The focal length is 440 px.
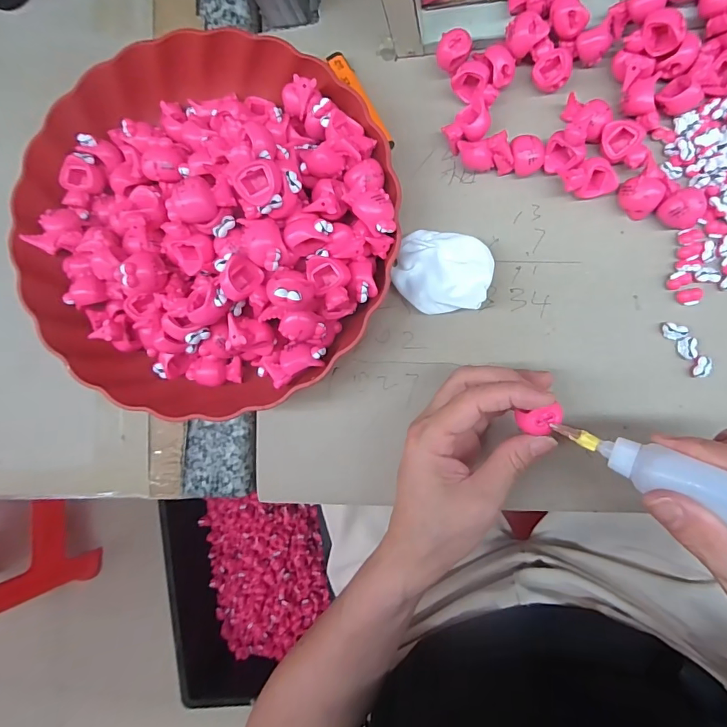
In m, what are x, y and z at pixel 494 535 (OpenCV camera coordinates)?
(0.140, 0.177, 0.466)

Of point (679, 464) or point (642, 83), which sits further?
point (642, 83)

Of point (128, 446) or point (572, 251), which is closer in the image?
point (572, 251)

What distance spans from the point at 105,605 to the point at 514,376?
154.3 cm

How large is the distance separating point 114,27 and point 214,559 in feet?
3.34

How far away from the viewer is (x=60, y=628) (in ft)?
4.46

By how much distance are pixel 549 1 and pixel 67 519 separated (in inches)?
51.46

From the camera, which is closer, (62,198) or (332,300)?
(332,300)

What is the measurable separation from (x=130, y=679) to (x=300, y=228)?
5.381ft

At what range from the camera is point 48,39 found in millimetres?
372

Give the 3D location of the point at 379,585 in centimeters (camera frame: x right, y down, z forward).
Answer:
(1.1, 12.5, 26.7)

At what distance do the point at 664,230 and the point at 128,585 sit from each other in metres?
1.59

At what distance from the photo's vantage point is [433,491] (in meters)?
0.24

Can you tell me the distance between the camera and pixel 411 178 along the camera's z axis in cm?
30.2

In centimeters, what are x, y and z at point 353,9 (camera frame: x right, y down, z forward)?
(-0.7, -26.9, 30.9)

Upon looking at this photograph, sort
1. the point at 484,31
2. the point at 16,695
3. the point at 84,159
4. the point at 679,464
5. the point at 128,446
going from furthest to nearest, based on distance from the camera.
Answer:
the point at 16,695 → the point at 128,446 → the point at 84,159 → the point at 484,31 → the point at 679,464

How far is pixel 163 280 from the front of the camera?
0.29 meters

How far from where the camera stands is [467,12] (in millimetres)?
276

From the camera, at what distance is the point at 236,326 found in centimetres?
27.4

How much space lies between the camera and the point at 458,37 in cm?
26.3

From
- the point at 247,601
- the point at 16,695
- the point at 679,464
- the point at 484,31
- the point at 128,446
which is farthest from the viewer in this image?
the point at 16,695

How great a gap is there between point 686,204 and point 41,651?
1.77 m

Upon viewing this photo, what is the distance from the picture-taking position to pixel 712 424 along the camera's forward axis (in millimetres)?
258
